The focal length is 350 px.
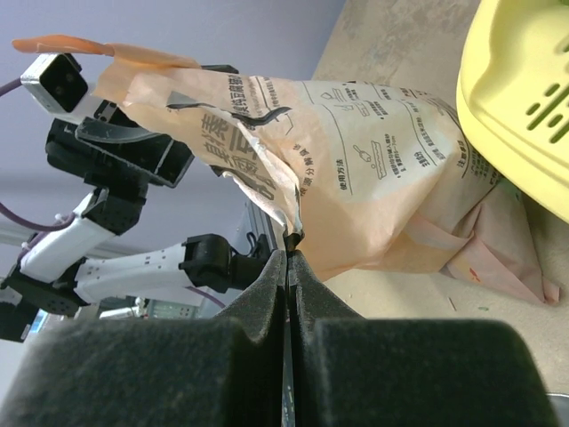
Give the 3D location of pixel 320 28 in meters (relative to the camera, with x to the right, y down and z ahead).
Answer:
(0.060, -0.380, 0.693)

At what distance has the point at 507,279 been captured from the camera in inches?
8.57

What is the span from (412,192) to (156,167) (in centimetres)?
25.2

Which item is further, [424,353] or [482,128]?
[482,128]

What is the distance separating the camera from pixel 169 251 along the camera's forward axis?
59.6cm

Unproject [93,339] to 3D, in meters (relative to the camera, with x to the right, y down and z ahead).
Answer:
(-0.019, 0.012, 0.033)

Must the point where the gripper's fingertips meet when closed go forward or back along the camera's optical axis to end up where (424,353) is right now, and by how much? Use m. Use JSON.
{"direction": "back", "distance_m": 0.117}

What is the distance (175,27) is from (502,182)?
0.650 metres

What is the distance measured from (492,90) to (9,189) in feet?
3.000

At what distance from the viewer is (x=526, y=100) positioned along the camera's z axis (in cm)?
15.7

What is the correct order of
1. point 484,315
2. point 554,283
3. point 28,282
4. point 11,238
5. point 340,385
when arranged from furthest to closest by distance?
point 11,238
point 28,282
point 484,315
point 554,283
point 340,385

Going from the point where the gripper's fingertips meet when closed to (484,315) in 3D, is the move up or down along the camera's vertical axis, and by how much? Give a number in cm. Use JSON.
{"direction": "down", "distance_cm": 5.4}

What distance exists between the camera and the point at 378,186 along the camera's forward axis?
177 mm

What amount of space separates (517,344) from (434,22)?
0.446 metres

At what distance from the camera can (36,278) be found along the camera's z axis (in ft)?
1.793

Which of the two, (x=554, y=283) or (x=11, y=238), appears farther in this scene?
(x=11, y=238)

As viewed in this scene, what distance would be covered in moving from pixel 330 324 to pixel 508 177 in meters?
0.172

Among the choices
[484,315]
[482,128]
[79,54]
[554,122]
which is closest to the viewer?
[554,122]

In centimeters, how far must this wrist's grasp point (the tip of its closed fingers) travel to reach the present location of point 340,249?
3.3

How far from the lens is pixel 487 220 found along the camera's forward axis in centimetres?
21.4

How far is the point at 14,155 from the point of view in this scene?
71.1 cm

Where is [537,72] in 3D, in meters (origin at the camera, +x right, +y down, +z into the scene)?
(0.113, -0.066, 0.157)

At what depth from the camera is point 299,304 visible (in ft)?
0.282

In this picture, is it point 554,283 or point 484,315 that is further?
point 484,315

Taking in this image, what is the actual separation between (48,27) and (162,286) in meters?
0.499

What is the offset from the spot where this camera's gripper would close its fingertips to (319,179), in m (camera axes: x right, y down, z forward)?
(0.015, -0.034, 0.017)

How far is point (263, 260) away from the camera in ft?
2.156
